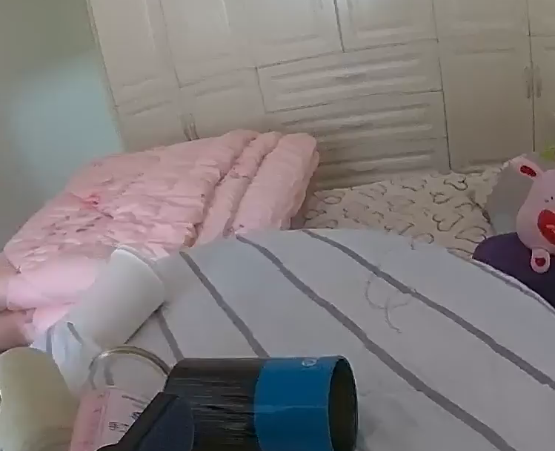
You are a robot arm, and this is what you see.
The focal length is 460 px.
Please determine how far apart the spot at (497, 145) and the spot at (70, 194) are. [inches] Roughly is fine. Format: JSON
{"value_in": 69}
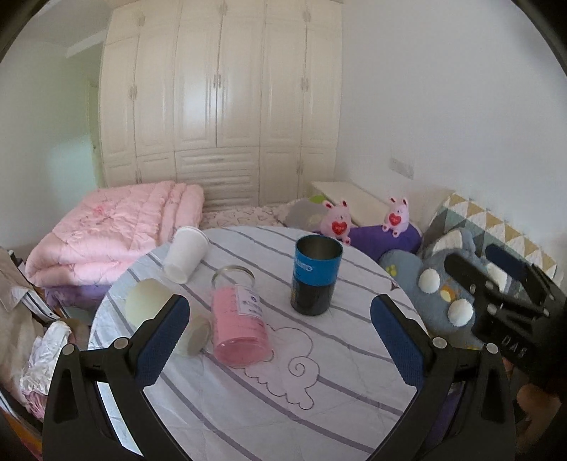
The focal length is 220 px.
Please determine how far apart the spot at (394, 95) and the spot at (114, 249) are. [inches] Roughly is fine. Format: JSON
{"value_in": 72}
